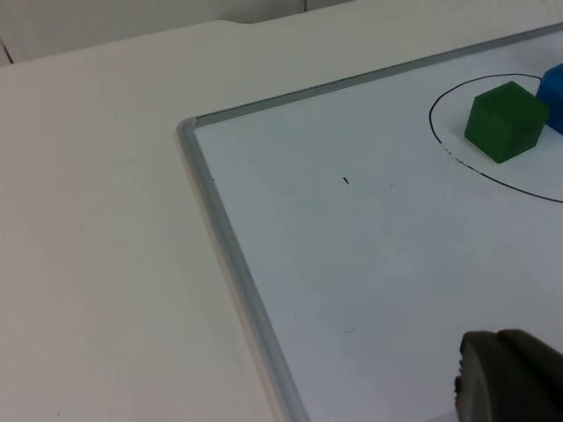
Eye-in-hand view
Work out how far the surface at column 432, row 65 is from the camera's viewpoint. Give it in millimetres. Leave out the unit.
644
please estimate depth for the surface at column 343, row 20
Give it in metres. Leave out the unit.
0.723
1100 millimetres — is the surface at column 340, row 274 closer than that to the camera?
Yes
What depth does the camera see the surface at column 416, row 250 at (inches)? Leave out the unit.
18.4
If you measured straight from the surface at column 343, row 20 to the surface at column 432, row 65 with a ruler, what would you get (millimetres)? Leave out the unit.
149
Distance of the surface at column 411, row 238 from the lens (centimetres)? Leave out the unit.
47.7
